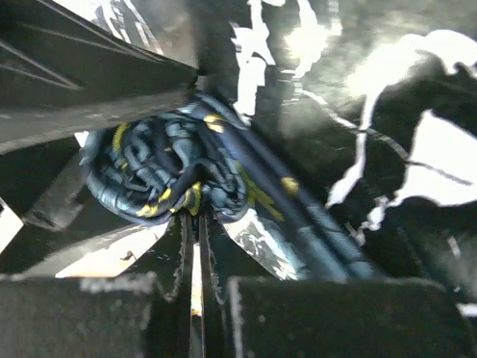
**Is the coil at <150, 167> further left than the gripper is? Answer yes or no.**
yes

